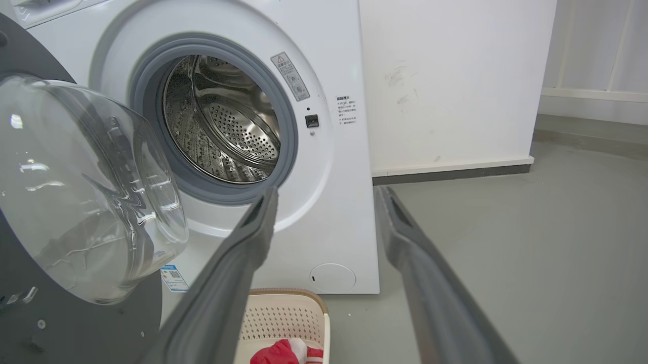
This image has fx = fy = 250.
> Does pixel (301, 203) lie beyond 40 centimetres of the camera?
yes
> Check whether the distance from the camera to pixel (590, 120) exceeds 60 centimetres.
yes
> How far is pixel (501, 301) from pixel (469, 236)?
23 centimetres
> I need to know: is pixel (501, 301) over 30 centimetres from the camera?
yes
> Where along the depth axis is pixel (550, 23), counting from the camera?
79 centimetres
> Which sits in front relative to the camera, pixel (206, 282) or pixel (469, 236)?
pixel (206, 282)
> Say the depth of pixel (440, 12).
81 centimetres
